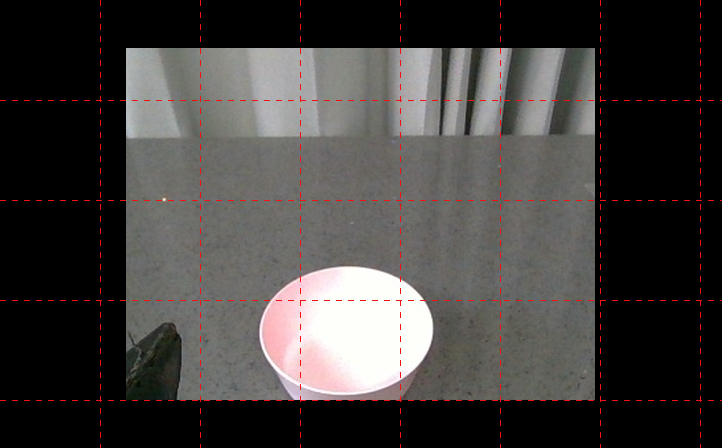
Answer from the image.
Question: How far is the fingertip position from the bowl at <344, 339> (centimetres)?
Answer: 31.8 centimetres

